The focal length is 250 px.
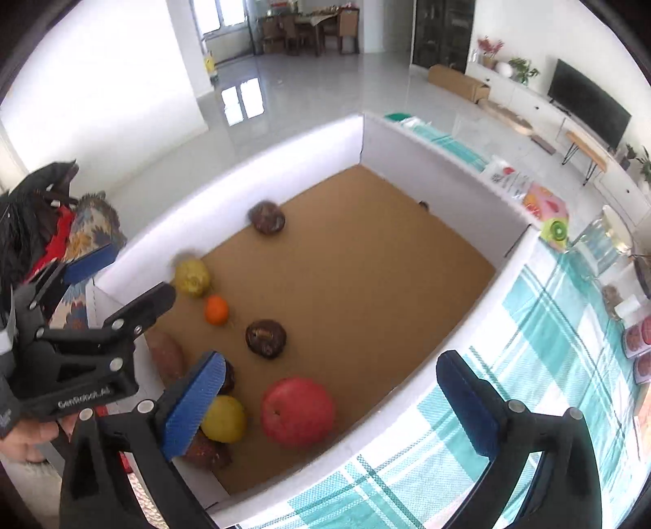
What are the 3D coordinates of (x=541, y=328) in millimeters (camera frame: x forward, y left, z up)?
(252, -297, -67)

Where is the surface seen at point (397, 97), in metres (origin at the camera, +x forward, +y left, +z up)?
(1.776, -0.615, 1.656)

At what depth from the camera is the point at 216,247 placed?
329mm

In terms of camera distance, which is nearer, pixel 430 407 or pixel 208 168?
pixel 430 407

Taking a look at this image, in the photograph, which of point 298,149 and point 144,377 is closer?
point 144,377

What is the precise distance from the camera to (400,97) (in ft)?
5.829

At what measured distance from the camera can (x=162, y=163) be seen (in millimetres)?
1498

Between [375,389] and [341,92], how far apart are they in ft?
8.178

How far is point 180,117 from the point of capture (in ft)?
4.348

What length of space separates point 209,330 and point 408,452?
10.41 inches

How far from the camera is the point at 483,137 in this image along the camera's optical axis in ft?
4.613

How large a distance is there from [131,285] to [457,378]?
0.361m

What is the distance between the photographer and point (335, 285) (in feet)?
0.963

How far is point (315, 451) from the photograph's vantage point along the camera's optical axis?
20.9 cm

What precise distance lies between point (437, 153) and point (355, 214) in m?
0.143

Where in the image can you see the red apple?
[298,411]

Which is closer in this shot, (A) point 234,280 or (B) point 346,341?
(B) point 346,341

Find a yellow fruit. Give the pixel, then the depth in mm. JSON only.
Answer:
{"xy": [223, 419], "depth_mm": 191}

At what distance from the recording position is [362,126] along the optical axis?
13.30 inches

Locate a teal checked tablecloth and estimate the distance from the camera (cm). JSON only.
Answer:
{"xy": [529, 366], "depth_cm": 23.2}
